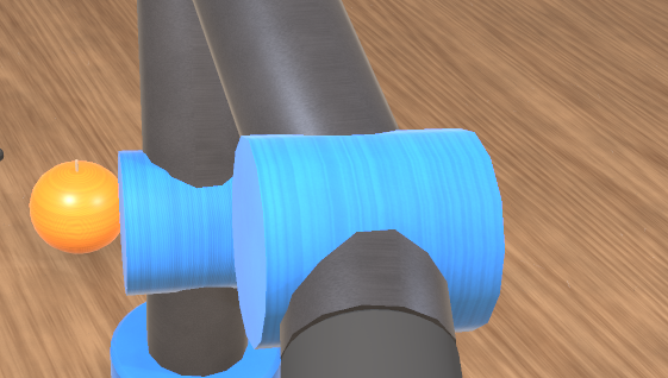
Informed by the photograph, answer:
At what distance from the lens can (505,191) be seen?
3.398 ft

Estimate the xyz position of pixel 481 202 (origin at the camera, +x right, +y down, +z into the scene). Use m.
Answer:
(0.063, 0.006, 0.447)

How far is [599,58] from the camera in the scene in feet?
4.274

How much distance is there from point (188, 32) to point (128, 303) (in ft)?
0.946

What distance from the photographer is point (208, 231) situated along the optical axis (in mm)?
661

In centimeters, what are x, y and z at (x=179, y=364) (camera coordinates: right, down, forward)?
(-10.8, 12.2, 73.5)

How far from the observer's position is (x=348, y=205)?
435mm

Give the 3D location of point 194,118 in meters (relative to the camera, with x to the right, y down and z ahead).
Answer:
(-0.086, -0.044, 0.655)

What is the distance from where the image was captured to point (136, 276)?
0.665 metres

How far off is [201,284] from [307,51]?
240 millimetres

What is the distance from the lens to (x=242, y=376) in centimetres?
74.5

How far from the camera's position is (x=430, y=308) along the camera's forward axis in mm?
417

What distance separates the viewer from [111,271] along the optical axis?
88.0cm

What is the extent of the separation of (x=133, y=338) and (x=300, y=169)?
0.371 m

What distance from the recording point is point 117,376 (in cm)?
74.3
